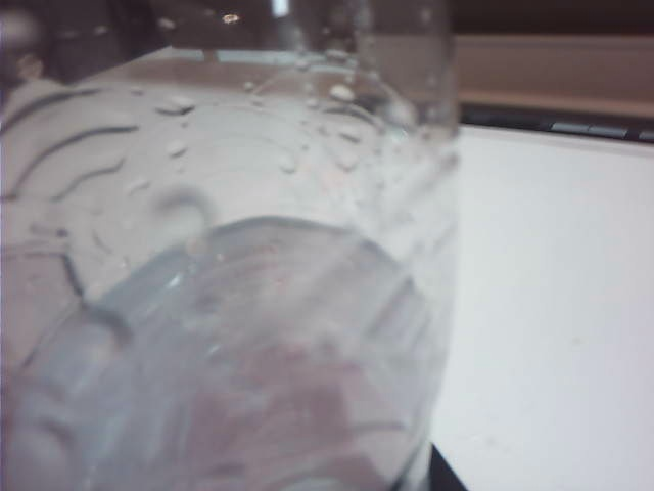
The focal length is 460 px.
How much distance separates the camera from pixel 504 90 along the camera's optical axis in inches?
18.71

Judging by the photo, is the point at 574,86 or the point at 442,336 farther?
the point at 574,86

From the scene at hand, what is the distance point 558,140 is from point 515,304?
19.8 cm

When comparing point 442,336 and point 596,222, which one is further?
point 596,222

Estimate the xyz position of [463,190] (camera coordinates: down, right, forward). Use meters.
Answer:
(-0.039, 0.096, 0.342)

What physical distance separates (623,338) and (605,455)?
0.210 ft

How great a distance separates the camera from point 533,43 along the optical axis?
44.0cm

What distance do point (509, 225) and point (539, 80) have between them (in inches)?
8.95

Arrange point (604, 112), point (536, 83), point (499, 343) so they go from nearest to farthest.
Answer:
point (499, 343), point (604, 112), point (536, 83)

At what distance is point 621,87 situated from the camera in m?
0.416

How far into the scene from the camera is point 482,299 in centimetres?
25.2

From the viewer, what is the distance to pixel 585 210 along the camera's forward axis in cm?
30.2

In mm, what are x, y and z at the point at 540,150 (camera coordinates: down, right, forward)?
(-74, 165, 373)

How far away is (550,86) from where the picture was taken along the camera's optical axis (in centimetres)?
44.9

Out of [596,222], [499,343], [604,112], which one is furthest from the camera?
[604,112]

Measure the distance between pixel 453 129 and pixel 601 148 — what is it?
0.123m

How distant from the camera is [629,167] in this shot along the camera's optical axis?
334 mm

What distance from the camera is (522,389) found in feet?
0.674

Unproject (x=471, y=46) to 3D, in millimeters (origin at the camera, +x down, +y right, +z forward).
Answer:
(-200, 141, 474)

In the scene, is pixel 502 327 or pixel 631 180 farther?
pixel 631 180

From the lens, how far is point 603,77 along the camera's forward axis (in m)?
0.421

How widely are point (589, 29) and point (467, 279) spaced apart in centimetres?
31.3

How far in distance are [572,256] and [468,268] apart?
59 mm
